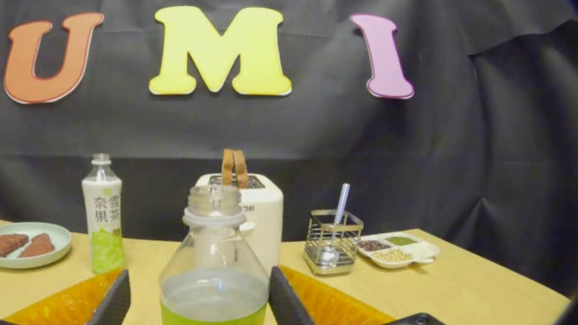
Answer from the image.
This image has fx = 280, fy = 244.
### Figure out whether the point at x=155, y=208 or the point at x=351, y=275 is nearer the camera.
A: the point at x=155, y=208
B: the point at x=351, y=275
B: the point at x=351, y=275

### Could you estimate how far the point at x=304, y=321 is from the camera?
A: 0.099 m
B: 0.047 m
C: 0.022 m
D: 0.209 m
A: 0.099 m

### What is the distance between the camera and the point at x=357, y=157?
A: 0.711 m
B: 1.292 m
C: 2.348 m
A: 0.711 m

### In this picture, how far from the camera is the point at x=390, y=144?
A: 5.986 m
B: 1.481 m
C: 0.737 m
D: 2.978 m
C: 0.737 m

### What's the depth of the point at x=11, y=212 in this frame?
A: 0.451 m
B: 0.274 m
A: 0.451 m

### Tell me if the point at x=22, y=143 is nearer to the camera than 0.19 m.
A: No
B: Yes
A: No

